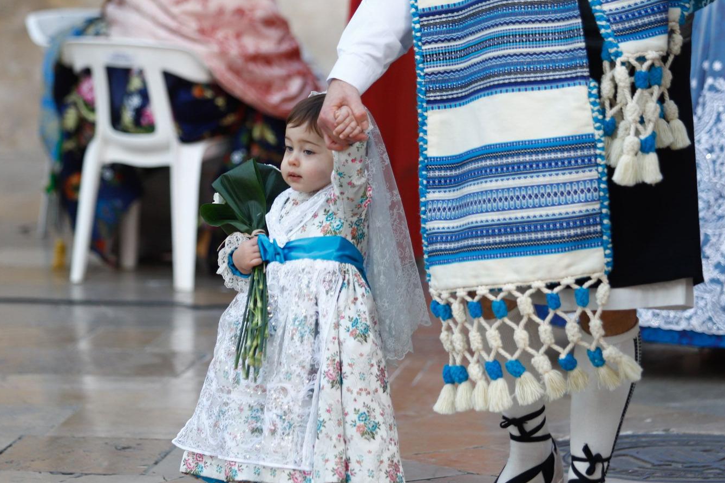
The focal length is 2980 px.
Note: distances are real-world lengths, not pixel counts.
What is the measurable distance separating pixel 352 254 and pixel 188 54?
6369 mm

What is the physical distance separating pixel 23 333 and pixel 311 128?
4.76 metres

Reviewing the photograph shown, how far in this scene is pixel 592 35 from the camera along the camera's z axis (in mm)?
5190

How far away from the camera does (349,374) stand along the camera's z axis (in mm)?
5688

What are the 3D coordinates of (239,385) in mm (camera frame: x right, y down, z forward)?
(-241, 282, 5857)

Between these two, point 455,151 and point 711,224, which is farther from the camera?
point 711,224

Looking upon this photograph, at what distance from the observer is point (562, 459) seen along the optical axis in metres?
6.78

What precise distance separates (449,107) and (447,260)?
0.92ft

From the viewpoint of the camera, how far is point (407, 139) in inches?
466

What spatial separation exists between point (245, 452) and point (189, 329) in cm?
505

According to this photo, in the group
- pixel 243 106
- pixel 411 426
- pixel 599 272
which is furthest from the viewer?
pixel 243 106

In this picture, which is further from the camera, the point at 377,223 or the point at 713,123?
the point at 713,123

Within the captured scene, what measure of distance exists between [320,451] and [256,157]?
703 centimetres

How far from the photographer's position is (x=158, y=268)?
1370 centimetres

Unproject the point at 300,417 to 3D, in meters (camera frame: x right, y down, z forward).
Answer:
(-0.12, 0.34, 5.70)

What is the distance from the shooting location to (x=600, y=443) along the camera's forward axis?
18.0 feet

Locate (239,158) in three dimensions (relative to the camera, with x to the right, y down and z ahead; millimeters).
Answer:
(-515, -345, 12447)

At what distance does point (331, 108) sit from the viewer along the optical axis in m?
5.50

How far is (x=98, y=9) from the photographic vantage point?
60.0ft

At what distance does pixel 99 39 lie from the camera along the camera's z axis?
40.3 ft

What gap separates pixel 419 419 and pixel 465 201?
112 inches

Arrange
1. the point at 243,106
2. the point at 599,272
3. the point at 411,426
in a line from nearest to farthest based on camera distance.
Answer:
the point at 599,272 < the point at 411,426 < the point at 243,106

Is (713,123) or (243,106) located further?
(243,106)
